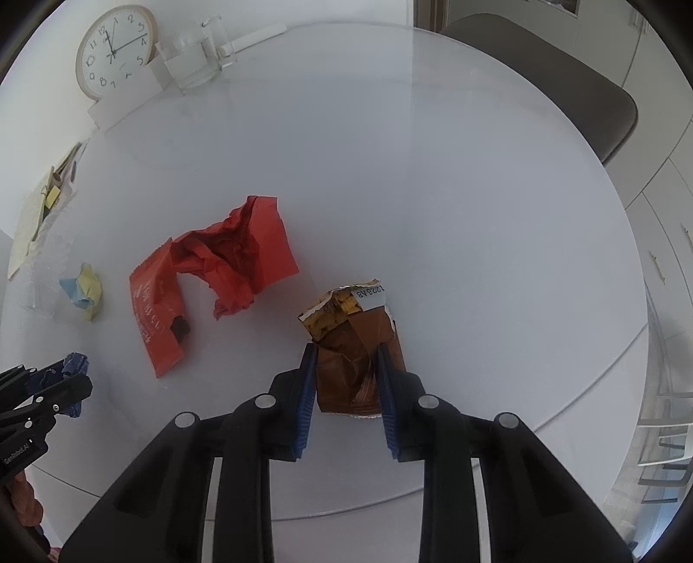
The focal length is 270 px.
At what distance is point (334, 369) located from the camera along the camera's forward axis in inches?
4.25

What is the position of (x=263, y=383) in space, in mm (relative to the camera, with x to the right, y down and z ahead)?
(-44, 53, 131)

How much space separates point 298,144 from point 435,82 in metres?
0.185

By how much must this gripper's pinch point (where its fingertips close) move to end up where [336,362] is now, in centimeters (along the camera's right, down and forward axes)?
(-0.5, -0.4, -2.1)

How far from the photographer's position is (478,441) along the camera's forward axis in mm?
61

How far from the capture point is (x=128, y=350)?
5.72 inches

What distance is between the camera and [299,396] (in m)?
0.079

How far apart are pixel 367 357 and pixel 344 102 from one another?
237 millimetres

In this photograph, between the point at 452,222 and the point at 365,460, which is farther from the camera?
the point at 452,222

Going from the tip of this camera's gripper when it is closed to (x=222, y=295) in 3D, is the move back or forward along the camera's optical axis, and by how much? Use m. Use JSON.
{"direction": "back", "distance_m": 0.024}

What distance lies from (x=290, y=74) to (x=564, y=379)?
1.368ft

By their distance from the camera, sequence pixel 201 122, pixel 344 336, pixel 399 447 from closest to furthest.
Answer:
pixel 399 447
pixel 344 336
pixel 201 122

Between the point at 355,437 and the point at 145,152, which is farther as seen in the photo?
the point at 145,152

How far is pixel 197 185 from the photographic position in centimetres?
19.5

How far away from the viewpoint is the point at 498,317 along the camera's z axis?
13.2 centimetres

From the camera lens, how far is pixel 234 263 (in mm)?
115

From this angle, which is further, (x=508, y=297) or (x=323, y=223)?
(x=323, y=223)

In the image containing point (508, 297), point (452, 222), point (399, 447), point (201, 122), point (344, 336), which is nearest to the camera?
point (399, 447)

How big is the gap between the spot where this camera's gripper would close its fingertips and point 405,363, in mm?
29

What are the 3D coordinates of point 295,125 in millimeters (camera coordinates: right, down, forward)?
(-46, -145, 209)

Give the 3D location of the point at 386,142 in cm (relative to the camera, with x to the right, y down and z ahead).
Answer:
(3.2, -11.4, 18.9)

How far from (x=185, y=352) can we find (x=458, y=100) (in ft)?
1.072

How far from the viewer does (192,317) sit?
150 millimetres

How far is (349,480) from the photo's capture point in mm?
109

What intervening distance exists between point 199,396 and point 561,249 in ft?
0.838

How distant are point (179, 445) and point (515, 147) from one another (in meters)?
0.288

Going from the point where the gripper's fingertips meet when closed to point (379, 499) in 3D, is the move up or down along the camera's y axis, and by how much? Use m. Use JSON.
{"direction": "down", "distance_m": 0.072}
